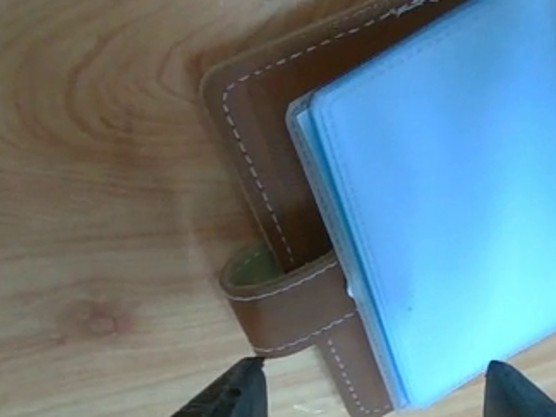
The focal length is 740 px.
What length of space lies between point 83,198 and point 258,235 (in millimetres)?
36

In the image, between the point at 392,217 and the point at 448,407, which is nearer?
the point at 392,217

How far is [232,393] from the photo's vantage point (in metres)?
0.118

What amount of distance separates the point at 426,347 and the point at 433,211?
38 mm

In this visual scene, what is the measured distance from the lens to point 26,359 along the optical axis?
0.160 meters

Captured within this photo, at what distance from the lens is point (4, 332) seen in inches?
6.10

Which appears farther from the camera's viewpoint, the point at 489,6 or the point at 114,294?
the point at 114,294

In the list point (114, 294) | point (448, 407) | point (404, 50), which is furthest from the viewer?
point (448, 407)

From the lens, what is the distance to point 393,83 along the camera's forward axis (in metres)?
0.132

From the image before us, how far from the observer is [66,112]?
137mm

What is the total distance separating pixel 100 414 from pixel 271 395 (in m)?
0.041

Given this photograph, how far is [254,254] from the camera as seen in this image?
16.0 centimetres

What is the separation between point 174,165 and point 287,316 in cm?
3.8

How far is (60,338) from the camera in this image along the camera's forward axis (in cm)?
16.0

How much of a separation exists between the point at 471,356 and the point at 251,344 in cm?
5.6

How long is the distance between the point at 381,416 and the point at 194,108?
9.6cm

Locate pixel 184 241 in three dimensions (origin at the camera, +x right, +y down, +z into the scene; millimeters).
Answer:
(-19, 7, 156)

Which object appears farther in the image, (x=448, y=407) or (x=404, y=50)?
(x=448, y=407)

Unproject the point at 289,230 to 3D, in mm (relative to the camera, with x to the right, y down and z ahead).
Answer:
(3, 5, 151)

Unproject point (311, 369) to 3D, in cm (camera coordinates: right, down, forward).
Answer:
(0.9, 4.1, 18.5)

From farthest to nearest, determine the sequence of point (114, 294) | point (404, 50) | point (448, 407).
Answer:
point (448, 407) → point (114, 294) → point (404, 50)

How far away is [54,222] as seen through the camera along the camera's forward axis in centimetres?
14.7

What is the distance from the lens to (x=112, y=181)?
146 millimetres
